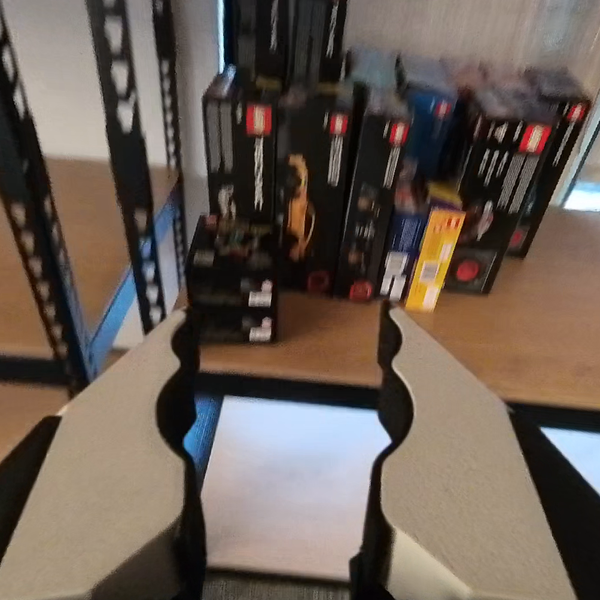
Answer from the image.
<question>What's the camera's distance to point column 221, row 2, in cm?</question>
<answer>92</answer>
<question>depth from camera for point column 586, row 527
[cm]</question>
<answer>7</answer>
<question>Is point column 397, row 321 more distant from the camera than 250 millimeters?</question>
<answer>No.</answer>
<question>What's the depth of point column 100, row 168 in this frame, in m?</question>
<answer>1.06</answer>
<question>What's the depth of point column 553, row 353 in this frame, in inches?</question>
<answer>27</answer>
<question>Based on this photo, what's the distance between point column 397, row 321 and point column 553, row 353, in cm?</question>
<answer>65</answer>
